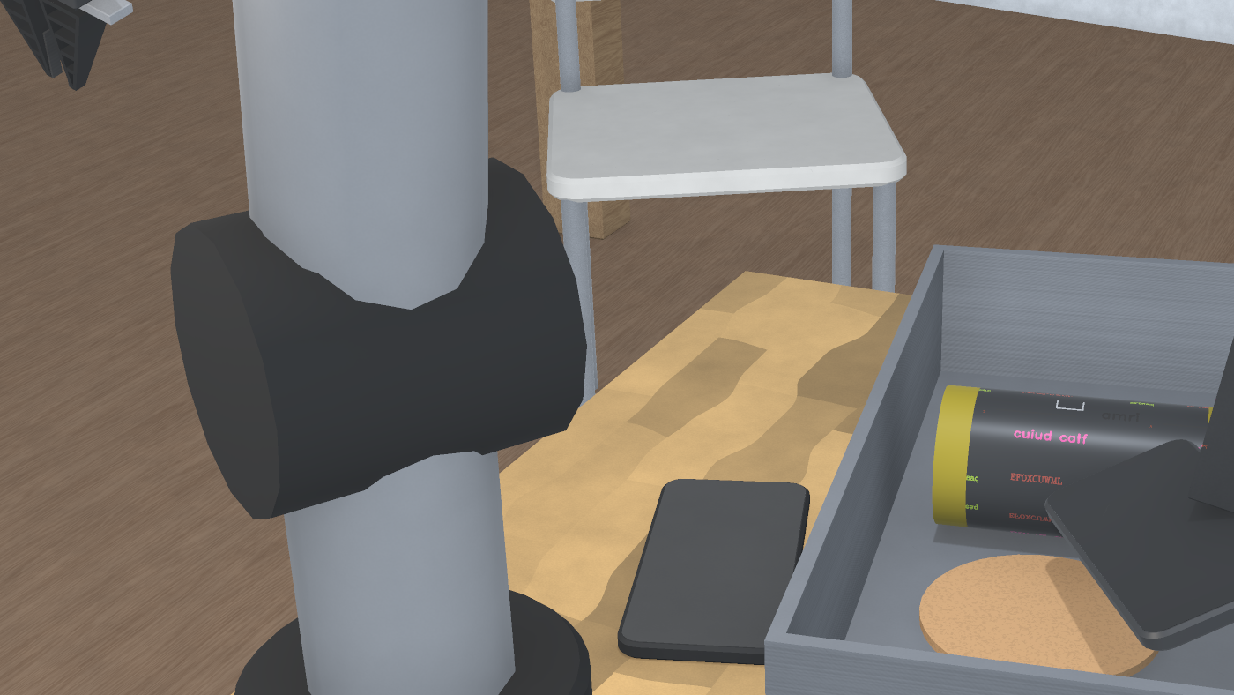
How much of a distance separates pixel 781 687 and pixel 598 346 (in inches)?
87.94

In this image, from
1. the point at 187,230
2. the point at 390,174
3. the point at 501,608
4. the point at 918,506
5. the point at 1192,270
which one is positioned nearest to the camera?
the point at 390,174

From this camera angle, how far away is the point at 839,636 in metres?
0.759

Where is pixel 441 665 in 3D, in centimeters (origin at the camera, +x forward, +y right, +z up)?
(66.8, -6.4, -11.6)

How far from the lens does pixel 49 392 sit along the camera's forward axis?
2.816 metres

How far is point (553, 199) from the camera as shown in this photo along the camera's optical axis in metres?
3.330

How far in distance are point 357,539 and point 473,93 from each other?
0.543ft

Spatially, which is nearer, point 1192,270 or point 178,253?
point 178,253

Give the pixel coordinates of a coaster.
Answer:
(1029,616)

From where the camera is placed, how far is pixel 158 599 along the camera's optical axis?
2.238 meters

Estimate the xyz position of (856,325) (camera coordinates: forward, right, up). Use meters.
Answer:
(1.085, 0.142, 0.013)

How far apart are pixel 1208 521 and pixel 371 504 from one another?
32.7 cm

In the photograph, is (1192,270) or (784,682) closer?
(784,682)

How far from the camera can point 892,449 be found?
861mm

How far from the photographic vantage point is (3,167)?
389.9 centimetres

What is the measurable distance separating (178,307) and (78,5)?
31.9 centimetres

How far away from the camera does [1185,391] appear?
97.5 cm

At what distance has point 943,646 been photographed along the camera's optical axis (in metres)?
0.757
